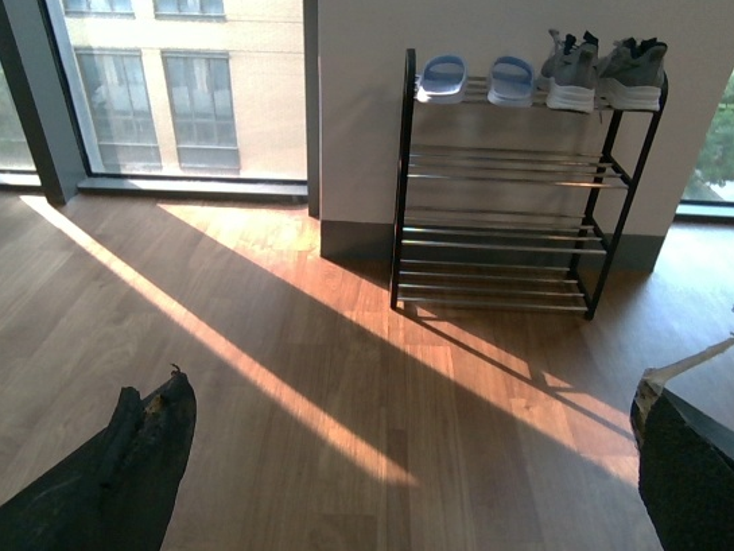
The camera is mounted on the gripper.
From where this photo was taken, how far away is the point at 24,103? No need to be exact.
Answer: roughly 1.57 meters
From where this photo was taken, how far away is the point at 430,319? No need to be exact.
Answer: roughly 1.19 meters
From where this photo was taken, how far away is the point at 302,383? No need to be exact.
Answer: roughly 1.02 meters
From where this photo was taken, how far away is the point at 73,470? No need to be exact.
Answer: roughly 0.07 meters
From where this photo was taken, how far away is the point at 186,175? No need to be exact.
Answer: roughly 1.86 meters
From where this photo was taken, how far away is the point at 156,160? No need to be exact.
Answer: roughly 1.84 meters
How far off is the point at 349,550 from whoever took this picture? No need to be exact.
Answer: roughly 0.75 meters
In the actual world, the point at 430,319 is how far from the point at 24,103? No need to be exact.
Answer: roughly 1.36 meters
